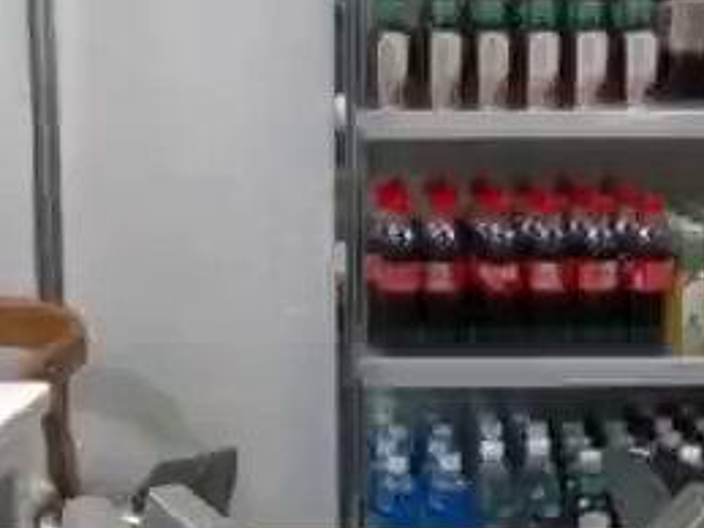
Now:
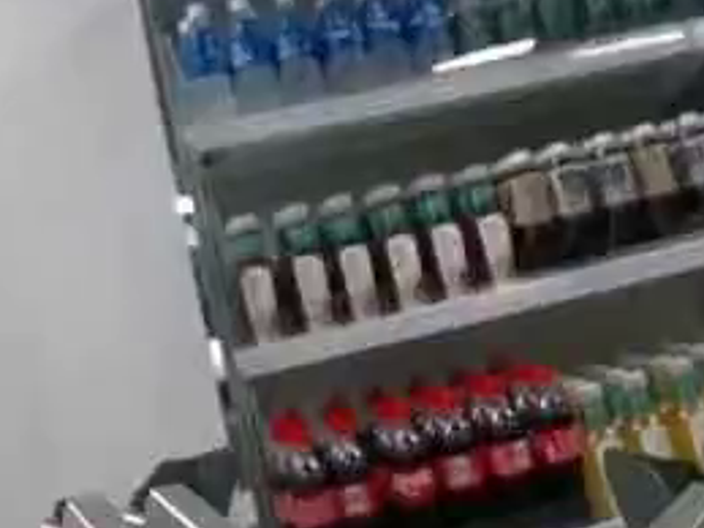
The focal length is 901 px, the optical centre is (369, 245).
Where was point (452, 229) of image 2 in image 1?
[599, 38]
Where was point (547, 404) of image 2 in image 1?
[647, 234]
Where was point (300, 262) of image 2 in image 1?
[438, 37]
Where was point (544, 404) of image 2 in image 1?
[645, 234]
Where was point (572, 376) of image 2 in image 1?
[678, 213]
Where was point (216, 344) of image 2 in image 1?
[340, 98]
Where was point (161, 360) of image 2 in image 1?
[286, 93]
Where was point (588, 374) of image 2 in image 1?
[695, 214]
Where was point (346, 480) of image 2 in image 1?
[435, 257]
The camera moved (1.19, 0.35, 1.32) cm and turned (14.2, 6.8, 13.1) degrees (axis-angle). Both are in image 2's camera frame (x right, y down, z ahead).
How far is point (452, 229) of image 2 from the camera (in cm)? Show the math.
Match in image 1: (599, 38)
Lens distortion: small
Without the rotation = (599, 38) rotated by (-14.2, -6.8, -13.1) degrees = (458, 233)
Disparity in x = 458 - 452 = 6 px, too small to triangulate
Depth ~ 134.3 cm
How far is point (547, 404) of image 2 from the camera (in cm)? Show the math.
Match in image 1: (647, 234)
Lens distortion: small
Without the rotation = (647, 234) rotated by (-14.2, -6.8, -13.1) degrees = (554, 406)
Disparity in x = 554 - 547 = 7 px, too small to triangulate
Depth ~ 131.3 cm
